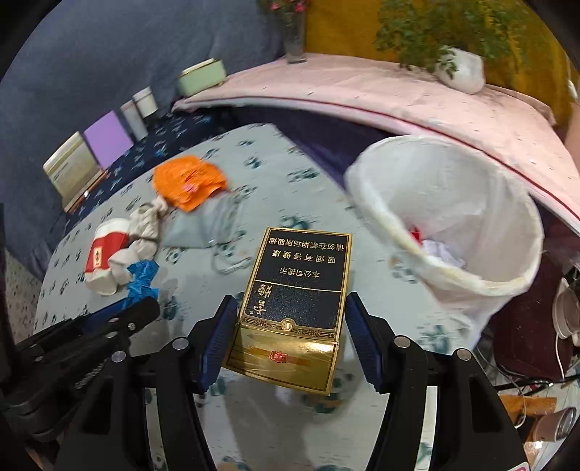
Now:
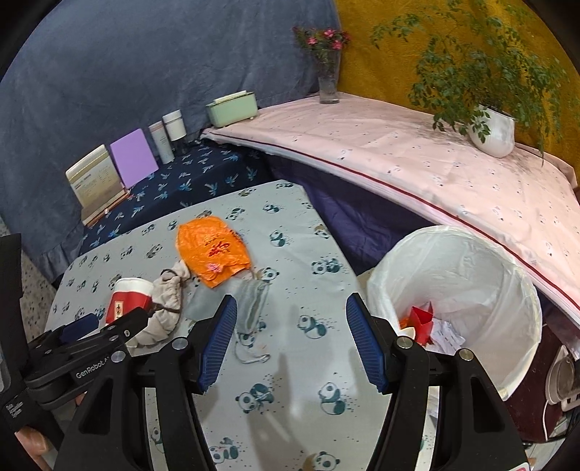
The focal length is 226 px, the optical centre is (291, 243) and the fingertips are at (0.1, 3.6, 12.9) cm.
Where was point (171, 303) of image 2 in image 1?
[147, 231]
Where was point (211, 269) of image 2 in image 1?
[186, 190]
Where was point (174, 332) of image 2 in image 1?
[152, 261]
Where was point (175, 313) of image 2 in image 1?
[153, 242]
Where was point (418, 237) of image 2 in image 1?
[391, 144]
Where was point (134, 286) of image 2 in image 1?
[112, 227]
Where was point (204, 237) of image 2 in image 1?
[180, 172]
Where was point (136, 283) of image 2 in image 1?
[114, 224]
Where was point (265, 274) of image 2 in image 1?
[242, 190]
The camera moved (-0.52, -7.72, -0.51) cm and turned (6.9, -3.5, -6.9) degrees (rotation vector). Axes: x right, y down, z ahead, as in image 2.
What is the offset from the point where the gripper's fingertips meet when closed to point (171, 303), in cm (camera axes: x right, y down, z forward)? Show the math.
In image 1: (147, 231)
Lens distortion: too large to triangulate
Depth: about 23.5 cm
Right of the camera: about -14.4 cm
Down from the camera: about 7.1 cm
From the fingertips = (right, down, depth) - fingertips = (-14.4, 7.1, 23.5) - (0.1, 3.6, 12.9) = (-14.5, 3.5, 10.6) cm
If I closed now, would that point be between the fingertips? no
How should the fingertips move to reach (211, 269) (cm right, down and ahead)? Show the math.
In image 1: (186, 190)
Lens distortion: too large to triangulate
Depth: about 25.6 cm
Right of the camera: about -9.6 cm
Down from the camera: about 3.1 cm
From the fingertips = (right, down, depth) - fingertips = (-9.6, 3.1, 25.6) - (0.1, 3.6, 12.9) = (-9.7, -0.5, 12.7) cm
If I closed now, would that point be between the fingertips? no
